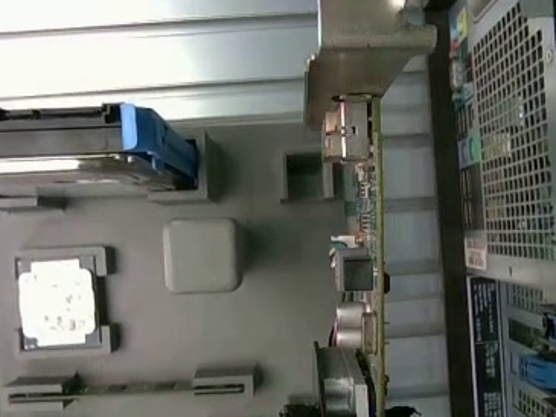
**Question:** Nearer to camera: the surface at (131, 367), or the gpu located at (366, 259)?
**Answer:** The gpu located at (366, 259).

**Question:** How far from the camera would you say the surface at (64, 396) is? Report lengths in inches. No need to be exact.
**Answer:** 13 in.

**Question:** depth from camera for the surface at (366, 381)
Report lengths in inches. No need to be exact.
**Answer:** 6 in.

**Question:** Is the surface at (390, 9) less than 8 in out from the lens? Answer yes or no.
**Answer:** Yes.

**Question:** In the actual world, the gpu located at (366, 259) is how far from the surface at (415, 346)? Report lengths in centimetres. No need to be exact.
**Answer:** 24 cm.

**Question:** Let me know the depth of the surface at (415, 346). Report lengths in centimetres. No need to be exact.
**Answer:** 37 cm.

